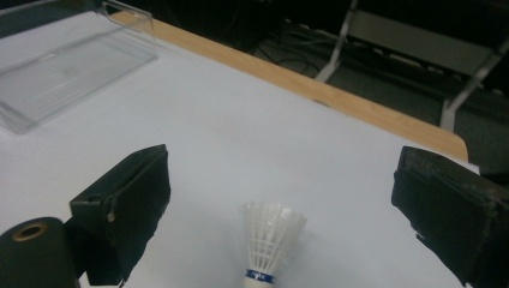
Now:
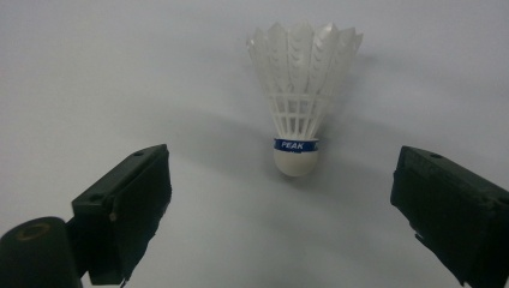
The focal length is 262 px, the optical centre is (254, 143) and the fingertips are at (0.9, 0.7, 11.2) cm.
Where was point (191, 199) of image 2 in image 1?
out of view
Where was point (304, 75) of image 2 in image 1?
[273, 231]
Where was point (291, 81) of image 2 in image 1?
[265, 233]
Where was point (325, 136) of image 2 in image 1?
[279, 279]
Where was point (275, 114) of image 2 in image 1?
[251, 252]
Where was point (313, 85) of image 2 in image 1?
[277, 239]
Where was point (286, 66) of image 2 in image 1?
[264, 224]
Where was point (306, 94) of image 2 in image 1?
[272, 243]
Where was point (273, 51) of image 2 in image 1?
[259, 214]
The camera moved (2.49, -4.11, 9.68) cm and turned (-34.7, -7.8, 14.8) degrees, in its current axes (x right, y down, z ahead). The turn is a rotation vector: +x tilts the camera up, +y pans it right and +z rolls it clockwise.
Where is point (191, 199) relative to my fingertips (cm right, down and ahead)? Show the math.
Same point in image 1: out of view, so can't triangulate
Depth ≈ 17.4 cm
Right of the camera = (x - centre x) · depth / focal length = (191 - 254) · 17.4 / 262 = -4.2 cm
Down from the camera = (y - centre y) · depth / focal length = (199 - 143) · 17.4 / 262 = 3.7 cm
Offset = (right, down, depth) - fingertips = (-4.2, 3.7, 17.4) - (0.9, 0.7, 11.2) = (-5.1, 3.0, 6.2) cm
Between the fingers? no
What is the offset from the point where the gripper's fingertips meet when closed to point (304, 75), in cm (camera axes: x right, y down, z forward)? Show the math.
Same point in image 1: (273, 231)
Lens distortion: small
Without the rotation = (273, 231) rotated by (34.7, 7.8, -14.8) degrees = (311, 56)
Disparity in y = 56 - 75 = -19 px
Pixels from centre = 56 - 143 = -87 px
Depth = (focal length · move down - pixels from centre · move ahead) / disparity = (262 · (-4.11) - (-87) · 9.68) / (-19) = (-1076.82 - (-842.16)) / (-19) = -234.66 / (-19) = 12.4 cm
Right of the camera = (x - centre x) · depth / focal length = (304 - 254) · 12.4 / 262 = 2.4 cm
Down from the camera = (y - centre y) · depth / focal length = (75 - 143) · 12.4 / 262 = -3.2 cm
Offset = (right, down, depth) - fingertips = (2.4, -3.2, 12.4) - (0.9, 0.7, 11.2) = (1.5, -3.9, 1.2) cm
Between the fingers? no
